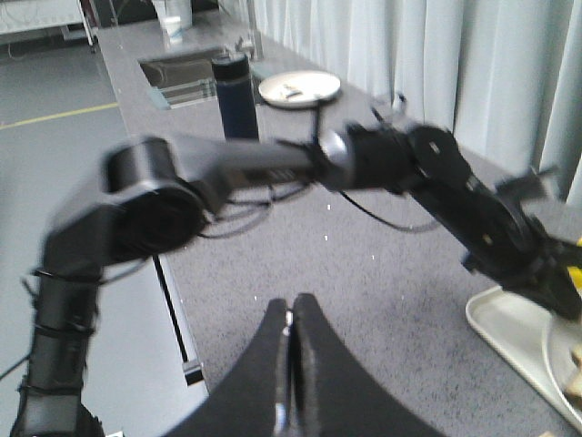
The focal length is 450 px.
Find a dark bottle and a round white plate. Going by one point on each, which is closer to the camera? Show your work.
Dark bottle: pixel (231, 70), depth ≈ 80.3 cm
Round white plate: pixel (294, 88), depth ≈ 126.1 cm
Compare the depths: 80.3 < 126.1
Closer to the camera: dark bottle
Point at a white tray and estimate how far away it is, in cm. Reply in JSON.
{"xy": [512, 323], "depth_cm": 54.4}
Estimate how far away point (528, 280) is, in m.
0.43
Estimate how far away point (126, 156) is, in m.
0.35
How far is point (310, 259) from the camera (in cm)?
67.8
